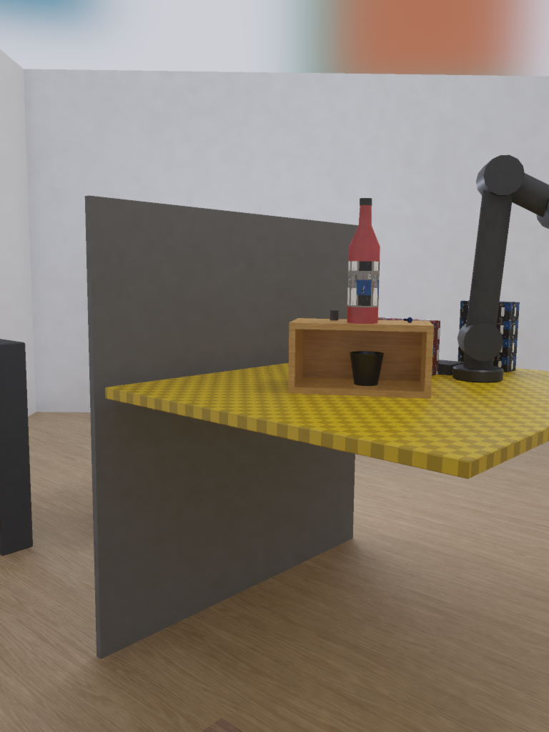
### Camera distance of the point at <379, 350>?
It's about 5.9ft away.

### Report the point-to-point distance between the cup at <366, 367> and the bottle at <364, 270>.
roughly 0.8ft

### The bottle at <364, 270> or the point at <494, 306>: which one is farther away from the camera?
The more distant is the point at <494, 306>.

